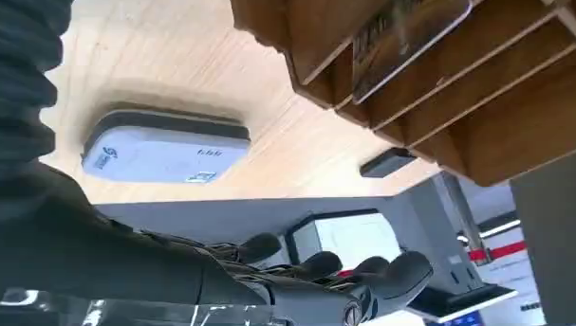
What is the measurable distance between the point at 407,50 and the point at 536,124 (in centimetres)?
13.4

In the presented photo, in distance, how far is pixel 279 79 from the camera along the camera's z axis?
0.343 m

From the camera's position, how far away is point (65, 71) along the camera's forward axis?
28.2 centimetres

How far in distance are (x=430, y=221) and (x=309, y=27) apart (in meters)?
1.494

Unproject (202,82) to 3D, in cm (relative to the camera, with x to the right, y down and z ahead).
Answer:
(-6.5, -6.2, 32.5)

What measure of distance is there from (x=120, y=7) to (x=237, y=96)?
12.7cm

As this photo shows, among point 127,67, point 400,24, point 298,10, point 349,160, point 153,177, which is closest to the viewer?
point 400,24

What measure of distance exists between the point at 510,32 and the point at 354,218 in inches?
142.48

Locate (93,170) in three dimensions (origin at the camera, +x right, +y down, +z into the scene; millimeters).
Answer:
(-159, 6, 356)

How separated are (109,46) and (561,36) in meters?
0.254

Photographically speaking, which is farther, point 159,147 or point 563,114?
point 159,147

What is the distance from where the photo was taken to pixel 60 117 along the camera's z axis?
323 millimetres

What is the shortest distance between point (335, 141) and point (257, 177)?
0.113 m

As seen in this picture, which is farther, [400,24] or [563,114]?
[563,114]

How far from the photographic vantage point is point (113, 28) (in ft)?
0.845

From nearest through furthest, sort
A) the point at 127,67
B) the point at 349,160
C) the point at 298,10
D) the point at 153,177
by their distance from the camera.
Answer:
1. the point at 298,10
2. the point at 127,67
3. the point at 153,177
4. the point at 349,160

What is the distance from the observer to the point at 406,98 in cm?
20.7

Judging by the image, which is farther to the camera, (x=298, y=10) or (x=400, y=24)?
(x=298, y=10)

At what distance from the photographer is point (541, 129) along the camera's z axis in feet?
0.721

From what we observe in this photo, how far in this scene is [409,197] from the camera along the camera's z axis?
5.170 feet

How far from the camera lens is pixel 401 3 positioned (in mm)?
154

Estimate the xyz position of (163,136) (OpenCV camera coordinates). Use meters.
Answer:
(-0.097, -0.021, 0.335)

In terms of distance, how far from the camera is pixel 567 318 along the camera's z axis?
289 millimetres
